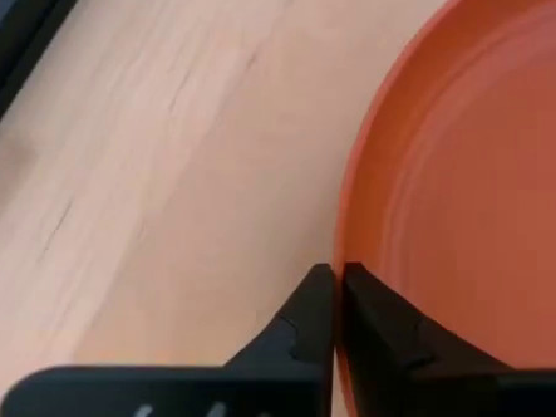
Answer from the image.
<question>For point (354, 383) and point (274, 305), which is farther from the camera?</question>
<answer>point (274, 305)</answer>
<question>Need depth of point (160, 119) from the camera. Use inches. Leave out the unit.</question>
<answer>4.9</answer>
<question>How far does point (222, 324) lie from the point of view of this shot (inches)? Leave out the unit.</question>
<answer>4.6</answer>
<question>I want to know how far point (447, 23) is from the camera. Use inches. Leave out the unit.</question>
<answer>4.1</answer>
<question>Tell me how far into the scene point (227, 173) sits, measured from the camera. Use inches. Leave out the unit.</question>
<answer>4.8</answer>
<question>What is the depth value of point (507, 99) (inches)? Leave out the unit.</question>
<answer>4.5</answer>
